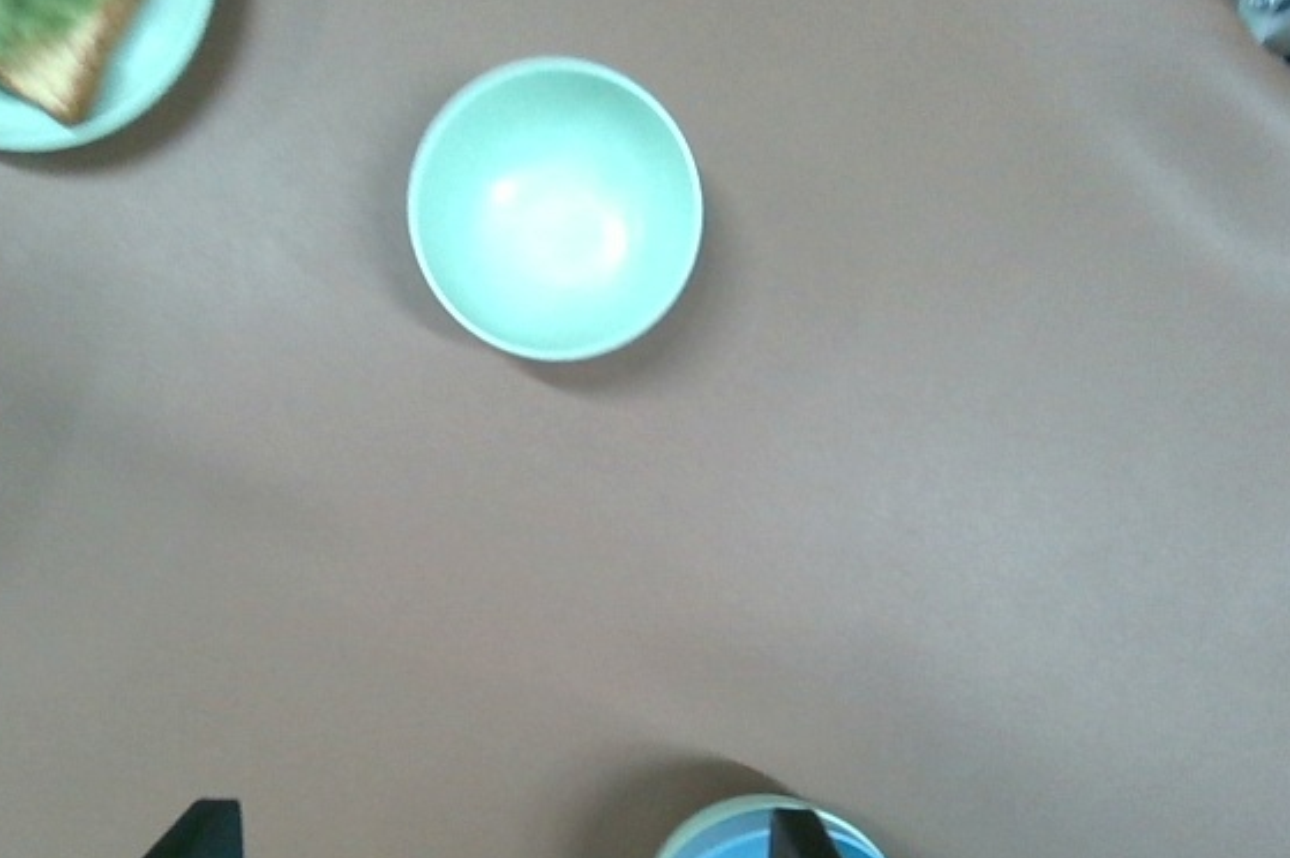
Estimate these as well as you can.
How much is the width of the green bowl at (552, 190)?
13.4cm
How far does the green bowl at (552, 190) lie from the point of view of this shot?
45.2cm
